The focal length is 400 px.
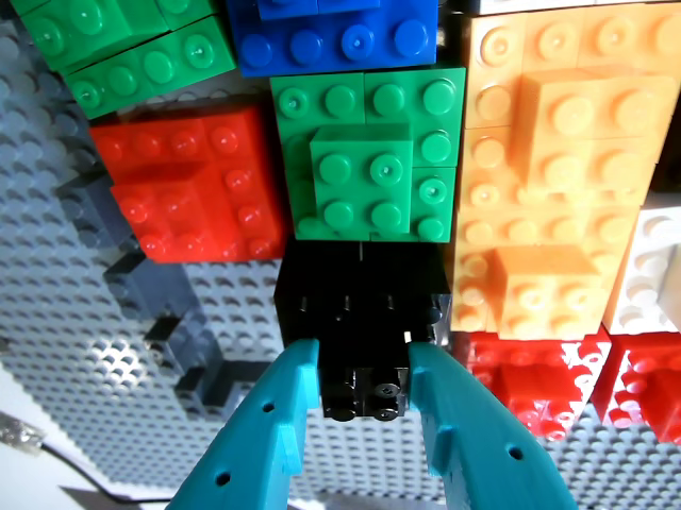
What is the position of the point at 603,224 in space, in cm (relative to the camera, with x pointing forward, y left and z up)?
(7.2, -4.9, 1.0)

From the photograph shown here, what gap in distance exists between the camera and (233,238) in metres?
0.08

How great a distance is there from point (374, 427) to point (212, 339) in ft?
0.24

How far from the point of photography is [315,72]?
0.208 ft

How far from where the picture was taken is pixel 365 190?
66 mm

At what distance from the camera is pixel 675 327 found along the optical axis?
84mm

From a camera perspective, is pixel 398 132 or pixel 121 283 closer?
pixel 398 132

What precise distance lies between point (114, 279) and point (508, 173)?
0.296 ft

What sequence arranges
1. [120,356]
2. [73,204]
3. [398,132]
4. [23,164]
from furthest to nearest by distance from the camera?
1. [120,356]
2. [23,164]
3. [73,204]
4. [398,132]

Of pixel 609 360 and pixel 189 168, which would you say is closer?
pixel 189 168

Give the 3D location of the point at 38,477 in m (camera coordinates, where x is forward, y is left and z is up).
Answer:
(0.244, 0.175, -0.120)

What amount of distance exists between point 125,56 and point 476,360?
0.307ft

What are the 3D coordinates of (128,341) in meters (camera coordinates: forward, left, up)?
(0.148, 0.073, -0.023)

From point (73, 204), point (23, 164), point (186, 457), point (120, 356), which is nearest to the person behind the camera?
point (73, 204)

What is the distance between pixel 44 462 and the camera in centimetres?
22.9

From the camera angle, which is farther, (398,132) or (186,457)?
(186,457)

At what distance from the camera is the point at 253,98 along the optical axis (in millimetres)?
79

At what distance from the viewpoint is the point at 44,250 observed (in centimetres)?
12.5

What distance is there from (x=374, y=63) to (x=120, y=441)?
21.3 cm

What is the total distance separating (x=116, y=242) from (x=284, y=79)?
56 mm

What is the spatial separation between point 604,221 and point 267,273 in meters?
0.08

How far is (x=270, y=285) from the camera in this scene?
118 mm

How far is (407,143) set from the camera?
0.199 feet
